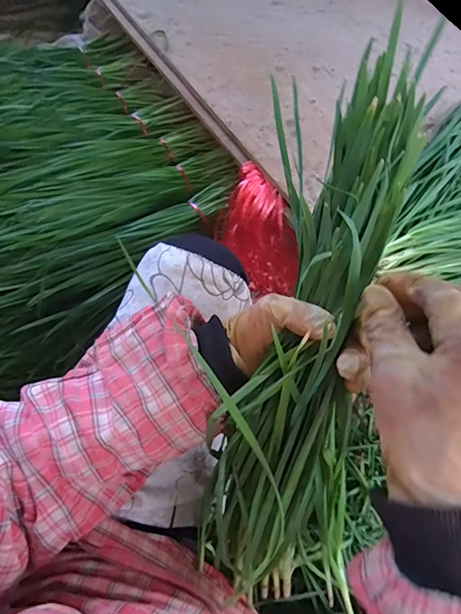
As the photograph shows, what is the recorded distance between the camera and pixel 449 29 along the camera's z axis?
64.6cm

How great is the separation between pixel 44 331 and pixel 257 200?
0.36 metres

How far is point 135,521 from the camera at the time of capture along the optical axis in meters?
0.36

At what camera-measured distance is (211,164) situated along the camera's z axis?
0.73m

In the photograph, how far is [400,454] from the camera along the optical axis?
191mm

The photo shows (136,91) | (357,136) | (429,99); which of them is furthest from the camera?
(136,91)

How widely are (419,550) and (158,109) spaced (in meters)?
0.82

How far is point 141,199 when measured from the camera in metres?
0.67

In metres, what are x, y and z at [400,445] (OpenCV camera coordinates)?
(0.081, 0.066, 0.192)

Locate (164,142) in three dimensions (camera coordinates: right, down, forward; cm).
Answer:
(-12.6, -31.5, 75.1)

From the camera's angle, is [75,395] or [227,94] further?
[227,94]

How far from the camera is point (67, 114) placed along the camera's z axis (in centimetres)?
72.1

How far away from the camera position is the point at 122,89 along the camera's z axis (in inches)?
32.87

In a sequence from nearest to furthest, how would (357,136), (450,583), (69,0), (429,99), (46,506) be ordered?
1. (450,583)
2. (357,136)
3. (46,506)
4. (429,99)
5. (69,0)

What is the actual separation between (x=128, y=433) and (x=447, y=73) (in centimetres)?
70.5

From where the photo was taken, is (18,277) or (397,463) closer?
(397,463)

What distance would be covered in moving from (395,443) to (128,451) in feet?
0.67

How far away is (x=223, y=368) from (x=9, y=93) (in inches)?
27.80

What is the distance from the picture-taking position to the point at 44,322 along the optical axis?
0.57 meters

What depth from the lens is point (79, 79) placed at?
32.64 inches

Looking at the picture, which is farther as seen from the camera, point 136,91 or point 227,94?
point 136,91

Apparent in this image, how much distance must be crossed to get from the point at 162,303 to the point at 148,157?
488 millimetres

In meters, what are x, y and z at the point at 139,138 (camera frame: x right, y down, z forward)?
(-0.172, -0.319, 0.743)
